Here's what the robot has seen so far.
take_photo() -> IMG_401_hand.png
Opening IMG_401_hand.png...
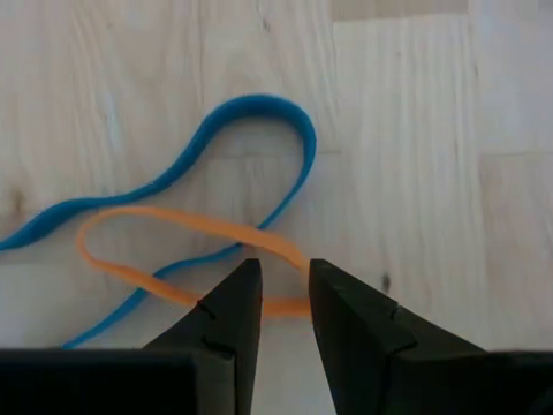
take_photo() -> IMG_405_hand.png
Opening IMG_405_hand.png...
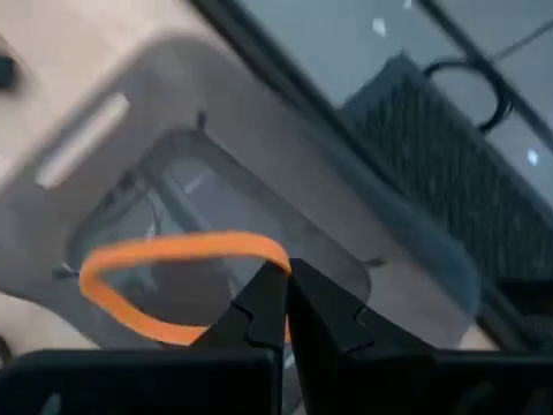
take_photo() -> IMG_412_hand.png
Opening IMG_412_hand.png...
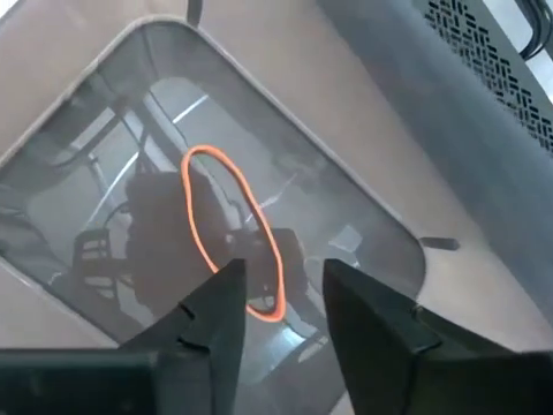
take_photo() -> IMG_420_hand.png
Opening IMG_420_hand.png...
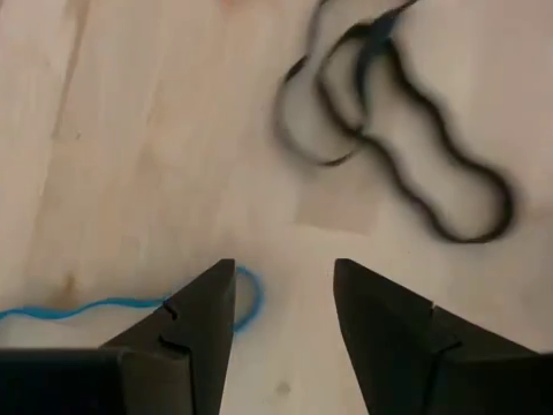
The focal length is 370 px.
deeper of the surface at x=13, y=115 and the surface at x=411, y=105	The surface at x=411, y=105
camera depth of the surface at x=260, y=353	20.2 cm
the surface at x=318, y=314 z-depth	20.9 cm
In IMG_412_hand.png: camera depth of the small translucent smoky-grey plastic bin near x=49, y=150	13.9 cm
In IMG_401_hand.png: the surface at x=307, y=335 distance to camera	12.4 cm
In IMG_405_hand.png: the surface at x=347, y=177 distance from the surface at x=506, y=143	136.1 cm
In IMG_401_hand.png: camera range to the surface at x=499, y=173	13.0 cm
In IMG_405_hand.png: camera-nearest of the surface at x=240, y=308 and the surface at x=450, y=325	The surface at x=240, y=308
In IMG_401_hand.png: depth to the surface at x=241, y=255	12.4 cm
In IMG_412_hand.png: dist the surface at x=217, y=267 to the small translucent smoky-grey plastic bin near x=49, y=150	8.2 cm
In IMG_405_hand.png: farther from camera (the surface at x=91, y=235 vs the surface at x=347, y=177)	The surface at x=347, y=177
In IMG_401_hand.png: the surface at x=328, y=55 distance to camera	12.9 cm
